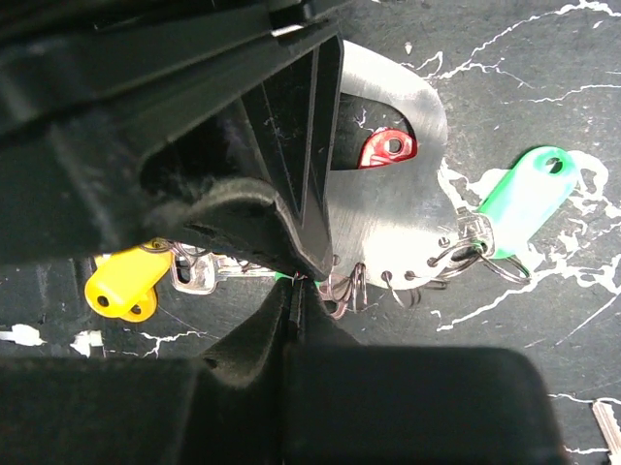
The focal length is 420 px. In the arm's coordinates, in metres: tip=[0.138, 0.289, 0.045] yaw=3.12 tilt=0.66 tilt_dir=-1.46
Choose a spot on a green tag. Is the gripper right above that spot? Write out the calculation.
Green tag: at (531, 193)
Where the gripper would land: (304, 262)
Offset right in the picture ≈ 0.089 m
Offset up in the picture ≈ 0.031 m
Picture right, in the arm's axes = (cos(yaw), sin(yaw)) = (cos(3.12), sin(3.12)) = (-1.000, 0.022)
Picture up, in the arm's axes = (-sin(yaw), cos(yaw)) = (-0.022, -1.000)
Move = offset right × picture right + offset up × picture up = 0.089 × (-1.000, 0.022) + 0.031 × (-0.022, -1.000) = (-0.090, -0.029) m
Target = tip + move = (0.138, 0.289) + (-0.090, -0.029) = (0.048, 0.260) m
Length of the move = √((-0.090)² + (-0.029)²) = 0.095 m
Lined up (within 0.02 m)? 0.095 ≥ 0.02, so no
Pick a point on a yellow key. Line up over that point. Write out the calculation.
Yellow key: at (119, 291)
Where the gripper would land: (304, 262)
Offset right in the picture ≈ -0.081 m
Offset up in the picture ≈ -0.013 m
Picture right, in the arm's axes = (cos(yaw), sin(yaw)) = (cos(3.12), sin(3.12)) = (-1.000, 0.022)
Picture up, in the arm's axes = (-sin(yaw), cos(yaw)) = (-0.022, -1.000)
Move = offset right × picture right + offset up × picture up = -0.081 × (-1.000, 0.022) + (-0.013) × (-0.022, -1.000) = (0.081, 0.011) m
Target = tip + move = (0.138, 0.289) + (0.081, 0.011) = (0.219, 0.300) m
Length of the move = √(0.081² + 0.011²) = 0.082 m
Lined up before the move (within 0.02 m)? 0.082 ≥ 0.02, so no
